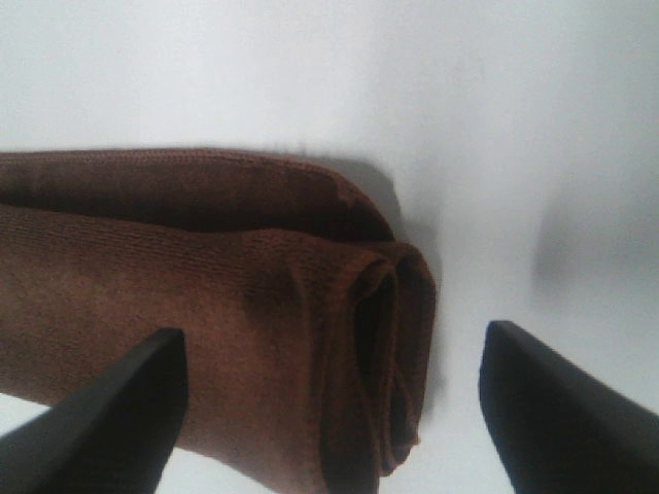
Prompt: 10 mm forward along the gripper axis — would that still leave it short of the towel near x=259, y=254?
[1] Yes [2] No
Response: [1]

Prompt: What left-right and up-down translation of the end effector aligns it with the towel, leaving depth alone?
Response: left: 19 mm, up: 14 mm

